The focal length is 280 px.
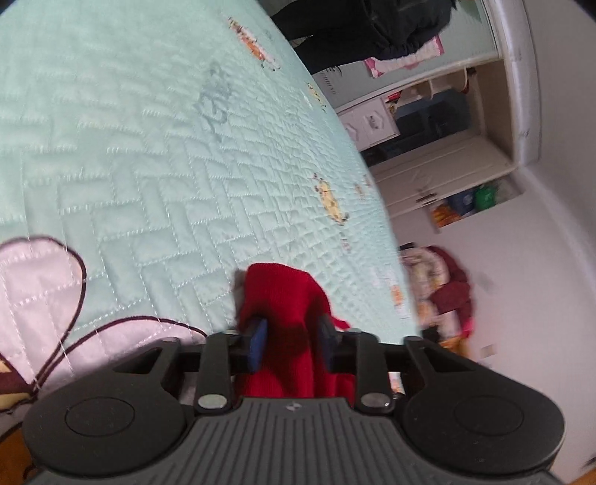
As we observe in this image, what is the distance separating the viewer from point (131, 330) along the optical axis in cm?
9.2

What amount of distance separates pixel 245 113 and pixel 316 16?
986mm

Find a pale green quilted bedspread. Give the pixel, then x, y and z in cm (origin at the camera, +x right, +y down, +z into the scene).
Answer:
[149,148], at (-7.9, -5.7, 13.0)

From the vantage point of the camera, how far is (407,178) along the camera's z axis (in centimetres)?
272.5

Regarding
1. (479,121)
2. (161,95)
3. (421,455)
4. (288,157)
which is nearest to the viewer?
(421,455)

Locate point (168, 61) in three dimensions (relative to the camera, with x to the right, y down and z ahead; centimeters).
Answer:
(-9.9, -15.1, 16.4)

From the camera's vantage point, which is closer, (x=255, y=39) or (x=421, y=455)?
(x=421, y=455)

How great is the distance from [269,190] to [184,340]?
17.0cm

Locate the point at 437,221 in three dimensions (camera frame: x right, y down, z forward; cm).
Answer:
(142.3, -31.9, 247.9)

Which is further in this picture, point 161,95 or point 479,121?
point 479,121

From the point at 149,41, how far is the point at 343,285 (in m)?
0.34

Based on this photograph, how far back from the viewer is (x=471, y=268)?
2045 mm

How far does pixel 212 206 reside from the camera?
0.17m

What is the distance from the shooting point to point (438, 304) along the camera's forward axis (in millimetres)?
1435

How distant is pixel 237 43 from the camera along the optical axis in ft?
1.06

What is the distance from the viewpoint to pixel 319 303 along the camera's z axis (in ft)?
0.52

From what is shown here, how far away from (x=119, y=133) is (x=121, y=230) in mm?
54

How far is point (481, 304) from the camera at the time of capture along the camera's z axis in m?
1.84
